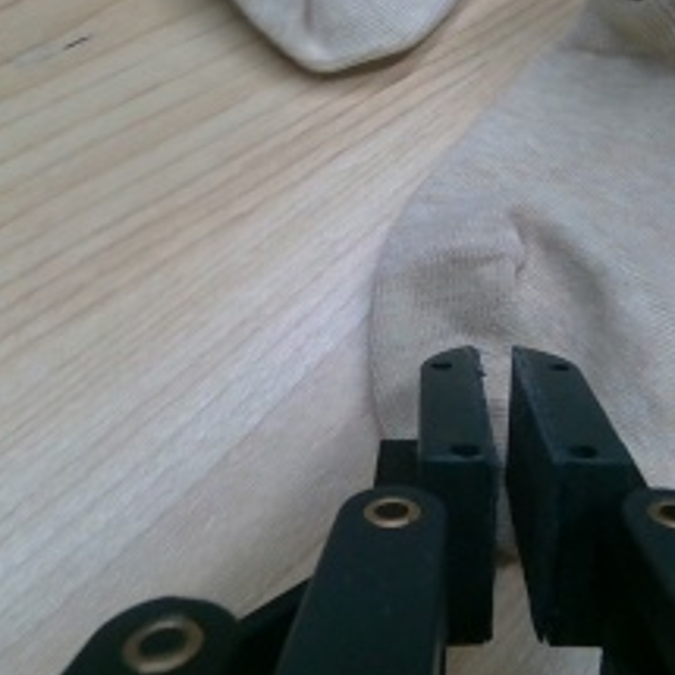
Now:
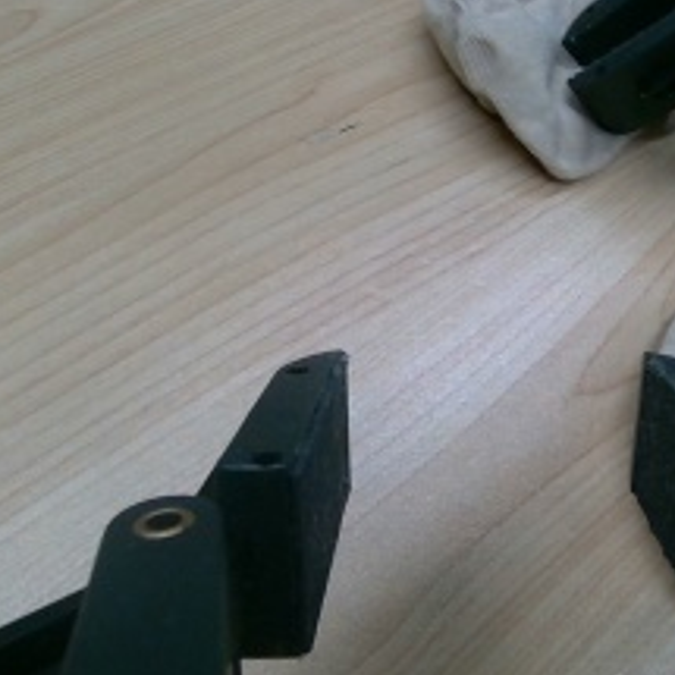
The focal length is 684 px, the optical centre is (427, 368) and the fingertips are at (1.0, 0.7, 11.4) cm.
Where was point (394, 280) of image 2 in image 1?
[120, 262]
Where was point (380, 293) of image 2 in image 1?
[100, 282]
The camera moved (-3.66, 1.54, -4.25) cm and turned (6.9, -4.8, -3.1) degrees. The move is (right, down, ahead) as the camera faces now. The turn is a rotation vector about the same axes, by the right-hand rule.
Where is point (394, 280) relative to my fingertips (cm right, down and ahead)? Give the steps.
In image 1: (120, 262)
Lens distortion: small
With the camera's turn undone = (120, 262) rotated by (-6.9, 4.8, 3.1) degrees = (193, 333)
Parallax in x = 193 - 394 = -201 px
Pixels from centre = 193 - 427 = -234 px
Depth = (focal length * move right - pixels from centre * move ahead) / parallax = (684 * (-3.66) - (-234) * (-4.25)) / (-201) = (-2503.44 - 994.5) / (-201) = -3497.94 / (-201) = 17.4 cm
Right of the camera = (x - centre x) * depth / focal length = (394 - 427) * 17.4 / 684 = -0.8 cm
Down from the camera = (y - centre y) * depth / focal length = (280 - 368) * 17.4 / 684 = -2.2 cm
From the fingertips = (right, down, depth) - fingertips = (-0.8, -2.2, 17.4) - (1.0, 0.7, 11.4) = (-1.8, -2.9, 6.0) cm
Is that point where the fingertips would close? no
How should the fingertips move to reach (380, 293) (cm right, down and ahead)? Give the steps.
In image 1: (100, 282)
Lens distortion: small
With the camera's turn undone = (100, 282) rotated by (-6.9, 4.8, 3.1) degrees = (173, 351)
Parallax in x = 173 - 380 = -207 px
Pixels from centre = 173 - 427 = -254 px
Depth = (focal length * move right - pixels from centre * move ahead) / parallax = (684 * (-3.66) - (-254) * (-4.25)) / (-207) = (-2503.44 - 1079.5) / (-207) = -3582.94 / (-207) = 17.3 cm
Right of the camera = (x - centre x) * depth / focal length = (380 - 427) * 17.3 / 684 = -1.2 cm
Down from the camera = (y - centre y) * depth / focal length = (293 - 368) * 17.3 / 684 = -1.9 cm
From the fingertips = (right, down, depth) - fingertips = (-1.2, -1.9, 17.3) - (1.0, 0.7, 11.4) = (-2.2, -2.6, 5.9) cm
Is that point where the fingertips would close? no
